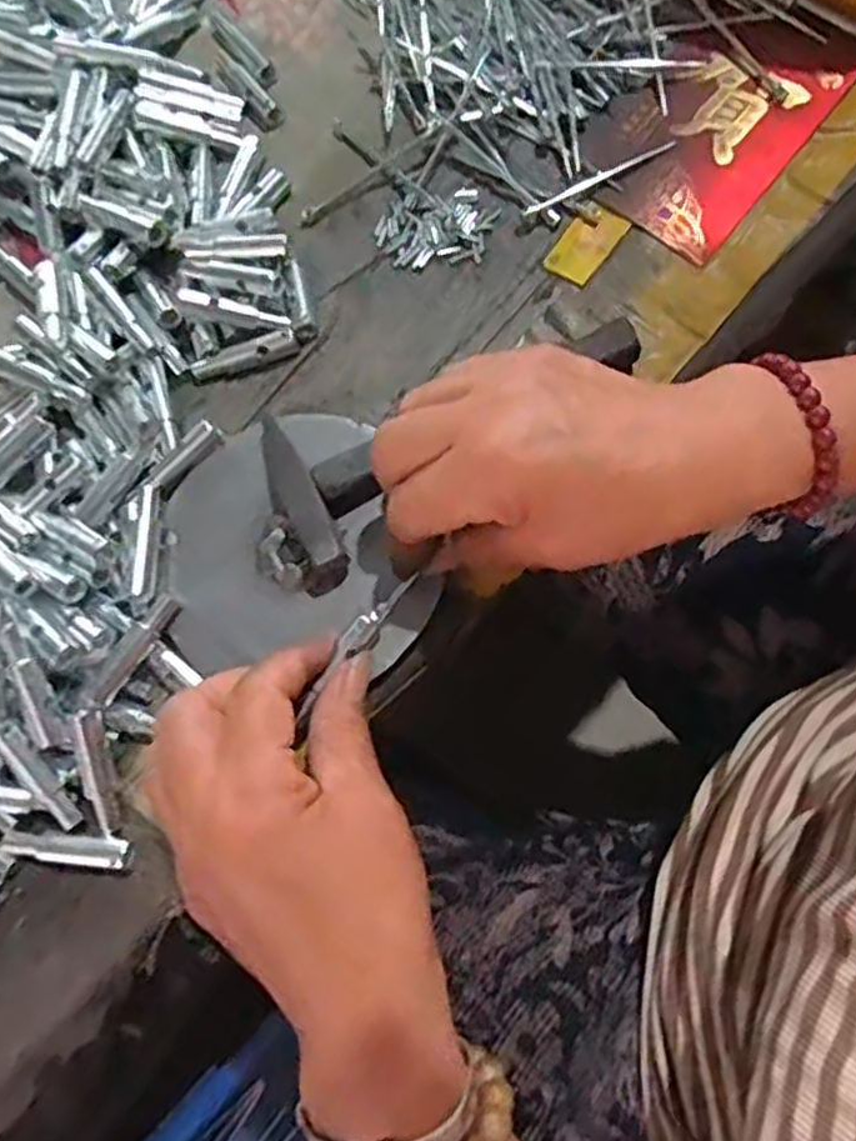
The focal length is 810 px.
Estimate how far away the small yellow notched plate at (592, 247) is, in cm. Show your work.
Endpoints: (610, 212), (561, 279)
True span ≈ 4.1 cm
Apparent span = √((610 − 561)² + (279 − 212)²) = 83 px
Distance = focal length × true span ÷ apparent span = 810 × 4.1 ÷ 83 = 40.0 cm
